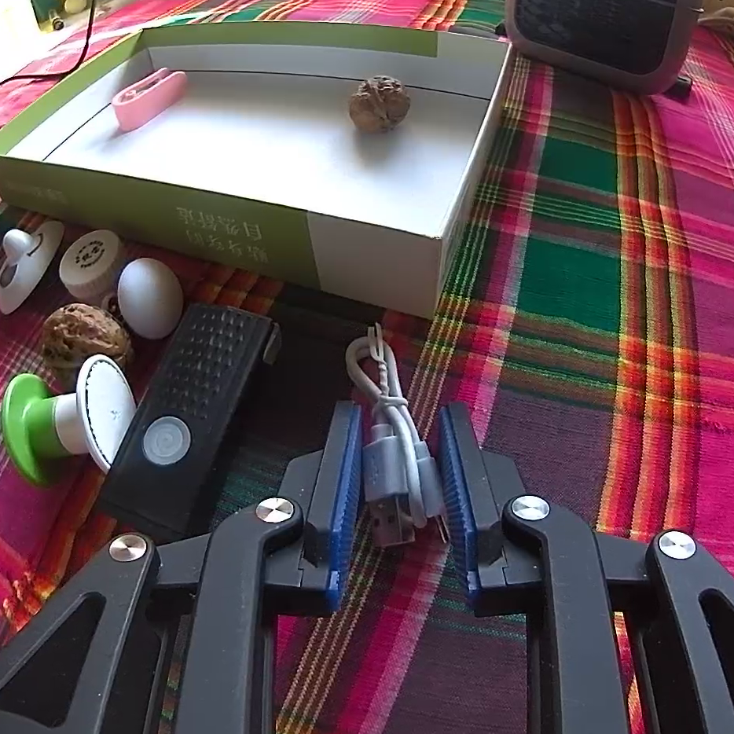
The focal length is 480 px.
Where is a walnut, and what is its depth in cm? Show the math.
Pixel: (380, 102)
Opposite edges: (348, 114), (408, 94)
Apparent size = sqrt((408 - 348)^2 + (114 - 94)^2) = 63 px
Physical size: about 2.8 cm
Distance from the camera = focal length * physical size / apparent size = 480 * 2.8 / 63 = 21.3 cm
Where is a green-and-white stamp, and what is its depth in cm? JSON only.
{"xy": [64, 415], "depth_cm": 10.1}
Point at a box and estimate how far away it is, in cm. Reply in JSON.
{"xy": [375, 247], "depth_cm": 13.0}
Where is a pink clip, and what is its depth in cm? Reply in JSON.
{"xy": [149, 100], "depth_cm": 22.6}
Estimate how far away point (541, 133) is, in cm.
21.9
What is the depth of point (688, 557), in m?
0.06
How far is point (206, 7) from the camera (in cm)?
38.6
